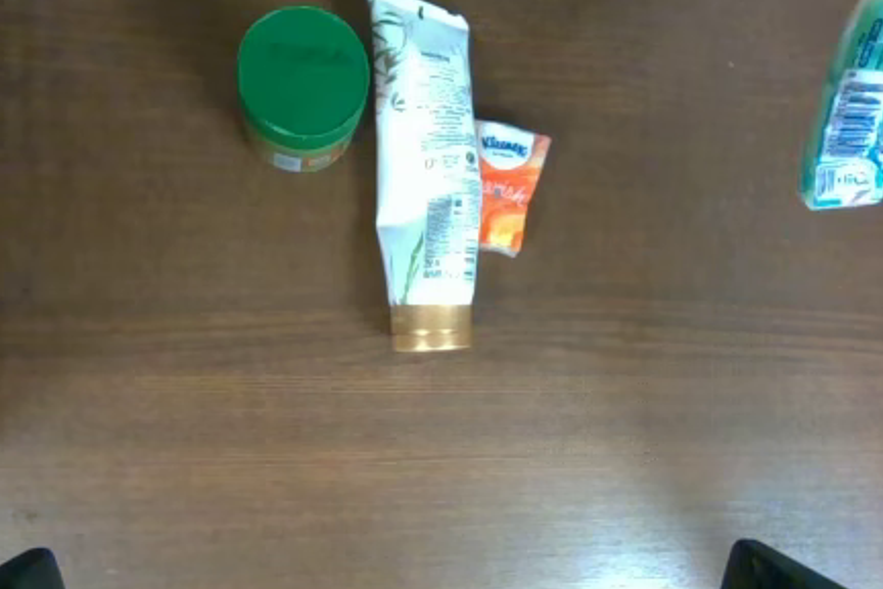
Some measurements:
the packet at column 512, row 148 forward separation from the gripper tips along the approach axis (inches) = 13.7
lateral move to align with the packet at column 512, row 148 (inches; positive means right) = 2.7
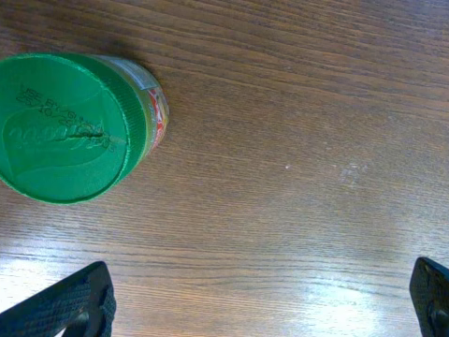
the green-lidded jar at column 68, row 113 forward separation from the gripper tips along the approach axis (inches) = 2.1
lateral move to align with the green-lidded jar at column 68, row 113 (inches; count right as positive) = -3.2
